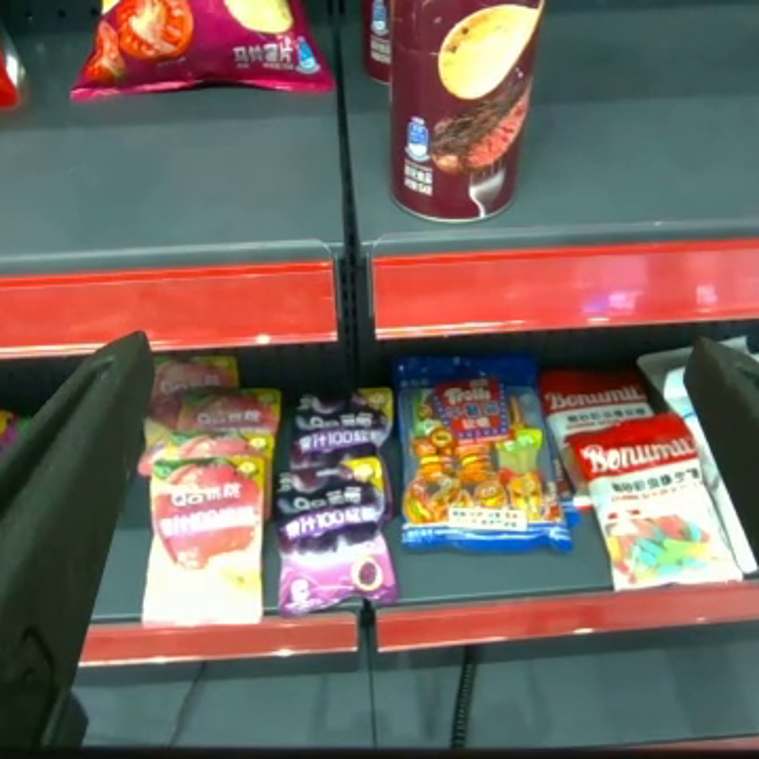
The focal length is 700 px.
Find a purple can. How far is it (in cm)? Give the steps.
Location: (462, 106)
Endpoints: (391, 110), (528, 110)
Span in the image = 528 - 391 = 137 px
Actual span ≈ 6.4 cm
Distance from the camera = focal length * actual span / span in the image = 700 * 6.4 / 137 = 32.7 cm
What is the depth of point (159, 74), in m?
0.446
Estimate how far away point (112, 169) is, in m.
0.394
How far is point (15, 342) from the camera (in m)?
0.344
